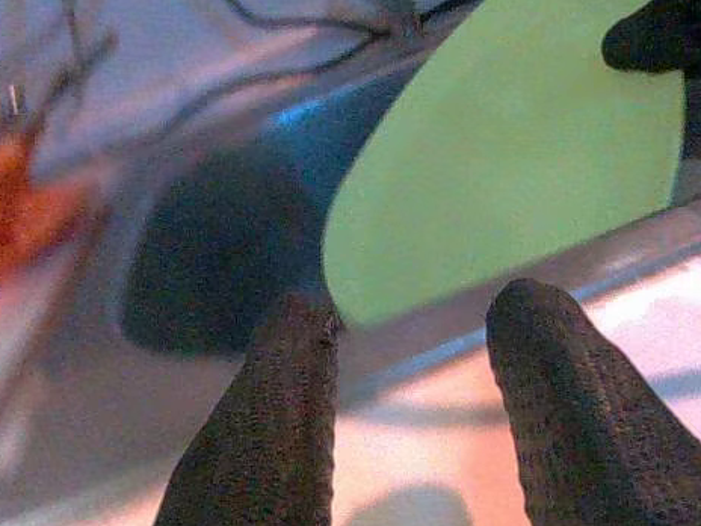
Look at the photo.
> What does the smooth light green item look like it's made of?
It looks like plastic, though the image is too blurry to be certain.
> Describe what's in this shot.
A blurry close-up of two dark, textured gripper fingers near a flat, light green, rounded object, with a dark shadow-like patch to its left, dark cables at the top and something orange at the left edge.
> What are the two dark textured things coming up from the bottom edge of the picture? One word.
Fingers
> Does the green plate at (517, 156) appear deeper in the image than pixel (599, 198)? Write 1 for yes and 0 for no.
1
